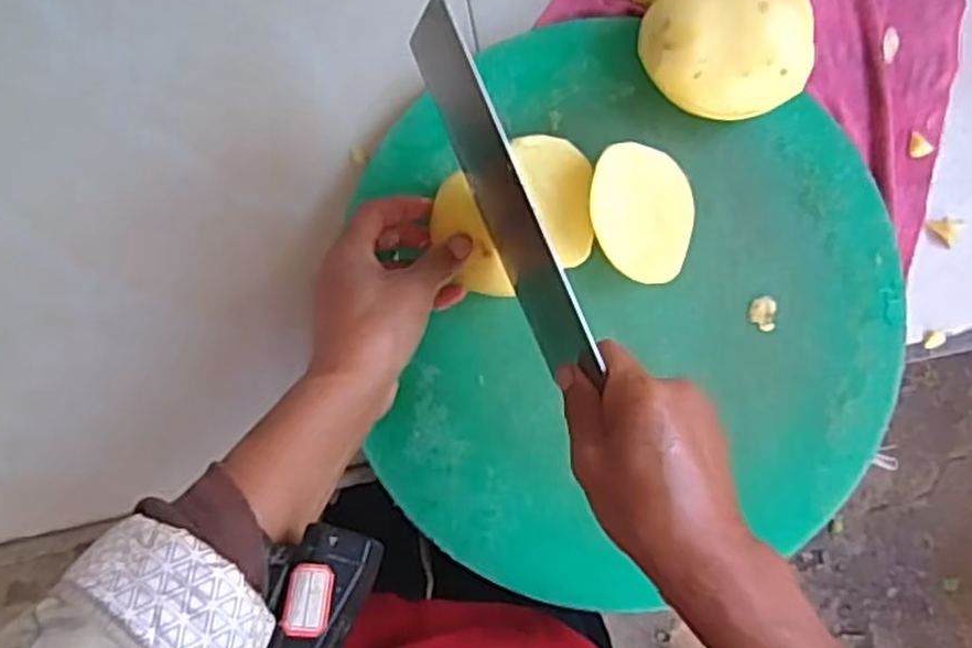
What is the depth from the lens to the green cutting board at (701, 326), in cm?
58.9
